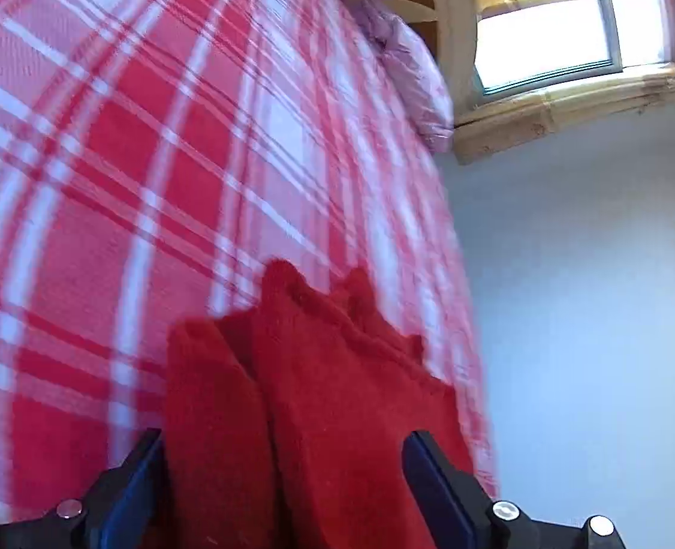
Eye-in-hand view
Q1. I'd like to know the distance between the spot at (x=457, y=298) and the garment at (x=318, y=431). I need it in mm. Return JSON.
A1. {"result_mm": 785}

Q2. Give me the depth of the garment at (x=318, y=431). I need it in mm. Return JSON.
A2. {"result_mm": 145}

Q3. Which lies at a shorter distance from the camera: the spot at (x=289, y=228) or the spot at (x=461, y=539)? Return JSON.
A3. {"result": "spot at (x=461, y=539)"}

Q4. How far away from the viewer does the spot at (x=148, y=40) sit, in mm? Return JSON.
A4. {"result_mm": 165}

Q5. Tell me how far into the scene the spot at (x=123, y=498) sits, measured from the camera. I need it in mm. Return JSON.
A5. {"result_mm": 62}

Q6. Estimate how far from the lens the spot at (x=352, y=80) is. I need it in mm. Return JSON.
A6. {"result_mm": 607}

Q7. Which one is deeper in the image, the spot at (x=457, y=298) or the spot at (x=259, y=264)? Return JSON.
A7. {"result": "spot at (x=457, y=298)"}

